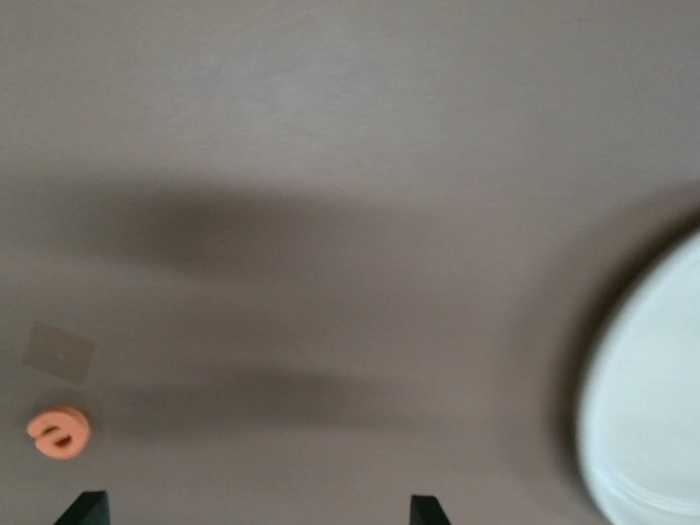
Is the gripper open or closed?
The gripper is open.
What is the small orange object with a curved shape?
A letter e
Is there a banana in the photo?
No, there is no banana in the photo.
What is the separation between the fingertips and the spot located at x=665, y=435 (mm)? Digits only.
226
